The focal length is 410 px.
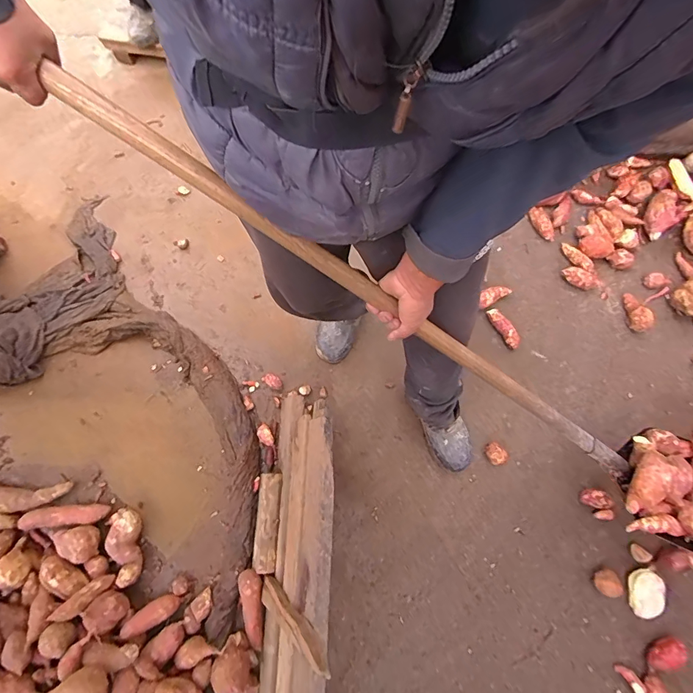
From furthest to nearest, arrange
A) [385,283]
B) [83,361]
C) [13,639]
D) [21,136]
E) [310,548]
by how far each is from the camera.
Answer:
[21,136]
[83,361]
[13,639]
[310,548]
[385,283]

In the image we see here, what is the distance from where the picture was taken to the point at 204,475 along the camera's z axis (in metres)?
1.23

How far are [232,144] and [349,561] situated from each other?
43.94 inches

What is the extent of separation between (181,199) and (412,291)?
4.113ft

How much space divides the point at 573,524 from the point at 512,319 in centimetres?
63.0

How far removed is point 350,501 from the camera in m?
1.19

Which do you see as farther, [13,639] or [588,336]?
[588,336]

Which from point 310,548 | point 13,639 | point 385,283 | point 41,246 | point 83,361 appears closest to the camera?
point 385,283

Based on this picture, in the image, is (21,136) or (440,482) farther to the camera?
(21,136)

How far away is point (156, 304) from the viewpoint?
1394mm

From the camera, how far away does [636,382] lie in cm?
128.9

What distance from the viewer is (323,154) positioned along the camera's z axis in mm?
346

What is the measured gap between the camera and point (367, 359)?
132.0 centimetres

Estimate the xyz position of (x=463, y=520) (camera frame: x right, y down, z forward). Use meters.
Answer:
(0.340, 0.502, 1.181)

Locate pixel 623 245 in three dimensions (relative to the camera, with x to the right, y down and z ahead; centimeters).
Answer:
(95.7, -34.9, 141.3)

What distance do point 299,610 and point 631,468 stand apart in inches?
33.21

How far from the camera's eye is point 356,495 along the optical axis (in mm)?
1194

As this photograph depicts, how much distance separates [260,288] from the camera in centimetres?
140.2

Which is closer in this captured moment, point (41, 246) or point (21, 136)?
point (41, 246)

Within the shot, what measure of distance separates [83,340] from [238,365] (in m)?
0.52

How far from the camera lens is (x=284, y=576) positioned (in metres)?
0.99

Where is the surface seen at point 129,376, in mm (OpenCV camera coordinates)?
(-700, 96, 1319)

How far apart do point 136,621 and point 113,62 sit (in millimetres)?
2129
